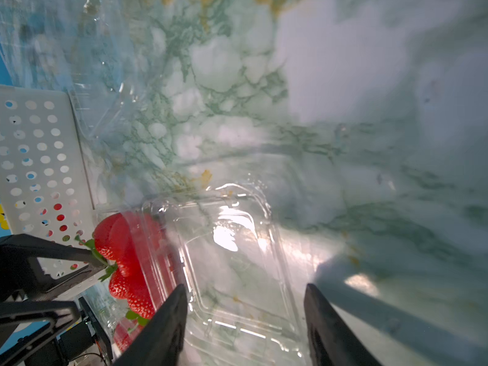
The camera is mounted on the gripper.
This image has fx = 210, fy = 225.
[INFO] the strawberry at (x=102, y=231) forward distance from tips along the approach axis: 67 mm
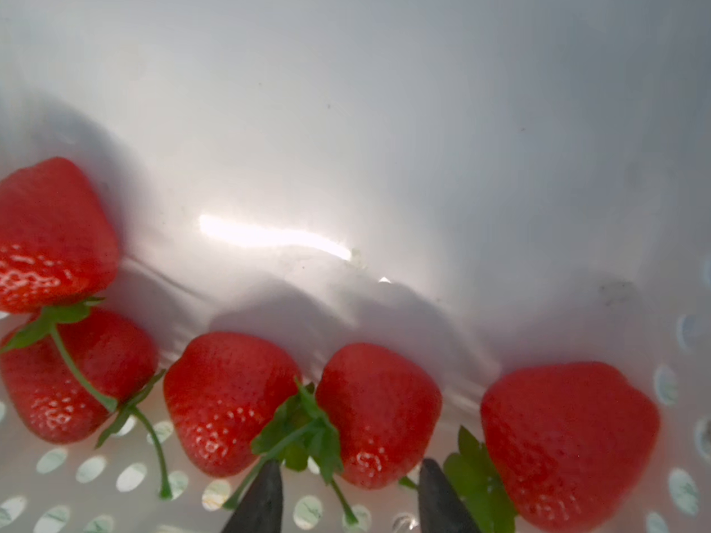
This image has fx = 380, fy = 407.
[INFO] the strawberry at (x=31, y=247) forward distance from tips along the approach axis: 33 mm
